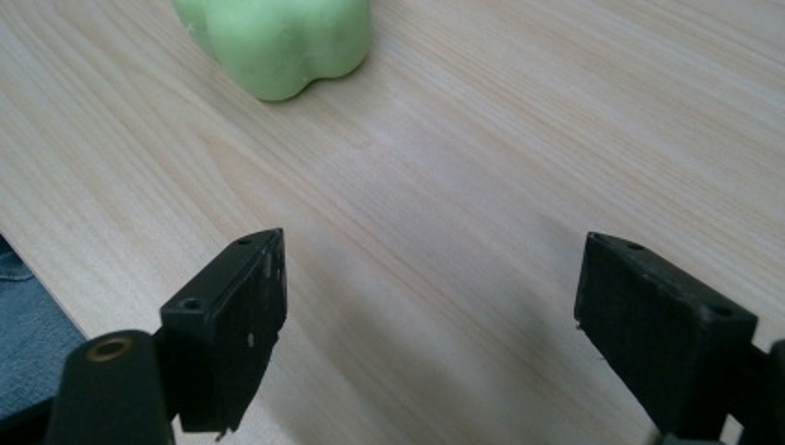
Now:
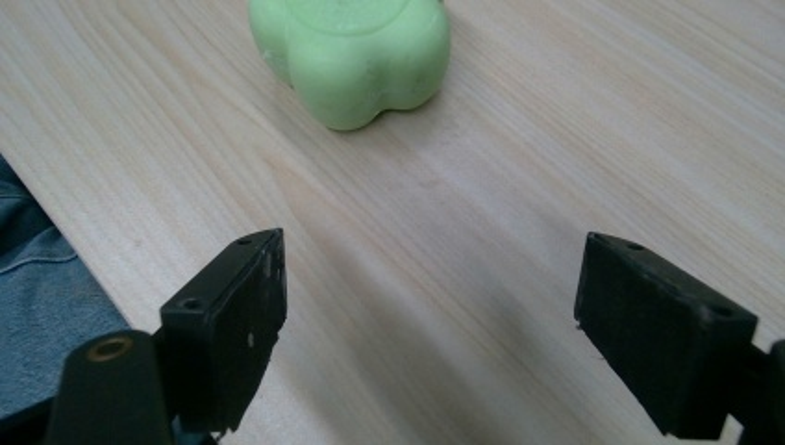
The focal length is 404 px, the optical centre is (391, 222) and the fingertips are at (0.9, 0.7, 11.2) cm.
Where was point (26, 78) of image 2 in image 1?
out of view
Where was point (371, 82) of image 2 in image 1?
[289, 43]
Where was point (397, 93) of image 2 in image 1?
[320, 56]
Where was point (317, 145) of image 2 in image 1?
[251, 118]
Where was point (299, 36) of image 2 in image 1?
[214, 1]
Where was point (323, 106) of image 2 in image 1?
[244, 70]
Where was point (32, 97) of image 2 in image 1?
out of view
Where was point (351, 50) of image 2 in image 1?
[264, 7]
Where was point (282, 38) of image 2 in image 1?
[200, 5]
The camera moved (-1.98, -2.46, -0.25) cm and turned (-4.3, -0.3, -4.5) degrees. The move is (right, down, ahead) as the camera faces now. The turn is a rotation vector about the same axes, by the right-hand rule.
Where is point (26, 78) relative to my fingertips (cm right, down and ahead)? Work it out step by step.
Same point in image 1: out of view, so can't triangulate
Depth by eye ≈ 15.4 cm
Right of the camera = (x − centre x) × depth / focal length = (26 − 391) × 15.4 / 404 = -13.9 cm
Down from the camera = (y − centre y) × depth / focal length = (78 − 222) × 15.4 / 404 = -5.5 cm
From the fingertips = (right, down, depth) − fingertips = (-13.9, -5.5, 15.4) − (0.9, 0.7, 11.2) = (-14.8, -6.2, 4.2) cm
Would the fingertips close on that exact spot? no
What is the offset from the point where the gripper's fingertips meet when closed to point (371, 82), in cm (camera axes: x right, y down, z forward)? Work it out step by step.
Same point in image 1: (289, 43)
Lens distortion: small
With the camera's turn undone = (289, 43) rotated by (4.3, 0.3, 4.5) degrees = (304, -2)
Shift in y = -2 − 82 = -84 px
Pixels from centre = -2 − 222 = -224 px
Depth = (focal length × move down − pixels from centre × move ahead) / shift = (404 × (-2.46) − (-224) × (-0.25)) / (-84) = (-993.84 − 56) / (-84) = -1049.84 / (-84) = 12.5 cm
Right of the camera = (x − centre x) × depth / focal length = (371 − 391) × 12.5 / 404 = -0.6 cm
Down from the camera = (y − centre y) × depth / focal length = (82 − 222) × 12.5 / 404 = -4.3 cm
From the fingertips = (right, down, depth) − fingertips = (-0.6, -4.3, 12.5) − (0.9, 0.7, 11.2) = (-1.5, -5.0, 1.3) cm
Would the fingertips close on that exact spot? no
